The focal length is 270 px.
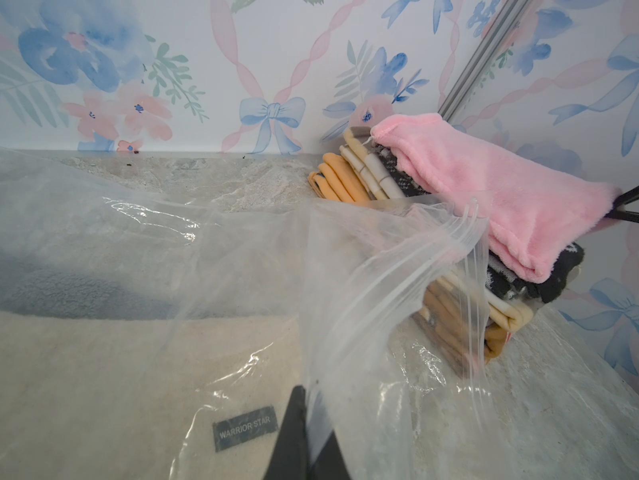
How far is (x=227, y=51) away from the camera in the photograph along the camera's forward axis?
43.9 cm

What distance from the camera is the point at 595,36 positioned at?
0.542 meters

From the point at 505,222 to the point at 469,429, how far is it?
0.256 m

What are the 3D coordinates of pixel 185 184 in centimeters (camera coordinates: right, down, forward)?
(-22.3, -8.5, 43.4)

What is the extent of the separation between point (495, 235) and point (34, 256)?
1.843ft

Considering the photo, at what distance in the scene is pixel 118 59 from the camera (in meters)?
0.377

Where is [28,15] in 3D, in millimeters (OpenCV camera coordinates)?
(-353, -254, 312)

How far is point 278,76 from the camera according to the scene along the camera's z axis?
0.506 m

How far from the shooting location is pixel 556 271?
0.390m

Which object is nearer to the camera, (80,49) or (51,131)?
(80,49)

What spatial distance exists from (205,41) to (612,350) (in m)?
0.930

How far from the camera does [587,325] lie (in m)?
0.593

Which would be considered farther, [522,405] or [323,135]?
[323,135]

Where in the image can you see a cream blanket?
[74,374]

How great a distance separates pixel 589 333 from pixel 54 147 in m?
1.058

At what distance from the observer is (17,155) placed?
362mm

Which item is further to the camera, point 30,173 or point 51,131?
point 51,131

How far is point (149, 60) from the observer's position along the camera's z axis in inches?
15.59
